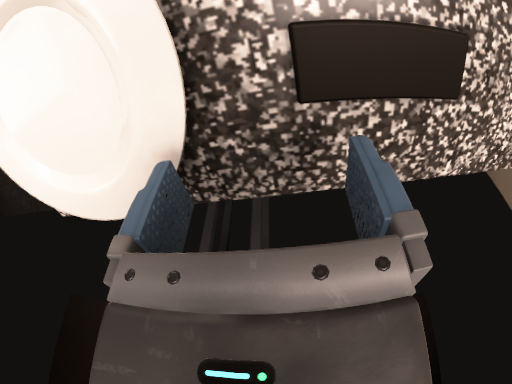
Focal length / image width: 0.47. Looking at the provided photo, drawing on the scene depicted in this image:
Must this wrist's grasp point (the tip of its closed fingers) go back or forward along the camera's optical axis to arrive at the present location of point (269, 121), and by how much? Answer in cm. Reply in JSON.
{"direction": "forward", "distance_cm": 2.1}

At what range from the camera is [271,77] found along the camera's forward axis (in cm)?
12.9

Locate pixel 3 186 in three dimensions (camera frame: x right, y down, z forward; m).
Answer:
(-3.001, -0.065, 1.683)

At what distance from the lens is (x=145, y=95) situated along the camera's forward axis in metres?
0.121

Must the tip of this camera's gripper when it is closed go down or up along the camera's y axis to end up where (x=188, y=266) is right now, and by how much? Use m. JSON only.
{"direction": "down", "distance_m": 0.033}

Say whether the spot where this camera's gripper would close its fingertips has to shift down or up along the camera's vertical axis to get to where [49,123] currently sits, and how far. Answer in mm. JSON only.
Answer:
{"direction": "up", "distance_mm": 47}

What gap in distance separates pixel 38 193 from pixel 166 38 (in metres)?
0.232

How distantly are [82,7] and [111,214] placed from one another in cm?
18.3

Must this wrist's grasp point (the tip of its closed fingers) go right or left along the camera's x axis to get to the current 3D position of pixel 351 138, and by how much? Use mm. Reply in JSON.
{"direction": "right", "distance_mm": 43}

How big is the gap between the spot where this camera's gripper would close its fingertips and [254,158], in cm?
4.6

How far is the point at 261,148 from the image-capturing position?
16.8 cm

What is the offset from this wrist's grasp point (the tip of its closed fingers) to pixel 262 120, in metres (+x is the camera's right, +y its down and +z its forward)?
(0.001, -0.037, 0.020)

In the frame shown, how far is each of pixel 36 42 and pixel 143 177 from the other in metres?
0.138

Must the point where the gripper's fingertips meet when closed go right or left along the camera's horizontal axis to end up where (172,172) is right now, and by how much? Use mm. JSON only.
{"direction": "left", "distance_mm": 49}

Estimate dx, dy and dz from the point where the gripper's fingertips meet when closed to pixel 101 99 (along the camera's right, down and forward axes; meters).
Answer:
(-0.109, -0.053, 0.000)

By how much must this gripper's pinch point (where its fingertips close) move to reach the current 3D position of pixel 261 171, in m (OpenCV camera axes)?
(0.001, -0.006, 0.053)

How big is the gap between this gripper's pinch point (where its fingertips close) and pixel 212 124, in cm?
5.3

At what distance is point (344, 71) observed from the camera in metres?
0.116

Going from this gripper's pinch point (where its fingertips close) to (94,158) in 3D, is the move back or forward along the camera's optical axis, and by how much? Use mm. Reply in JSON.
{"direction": "forward", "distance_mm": 38}

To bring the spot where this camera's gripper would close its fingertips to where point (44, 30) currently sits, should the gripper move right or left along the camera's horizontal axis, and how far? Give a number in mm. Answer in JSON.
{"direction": "left", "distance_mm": 144}
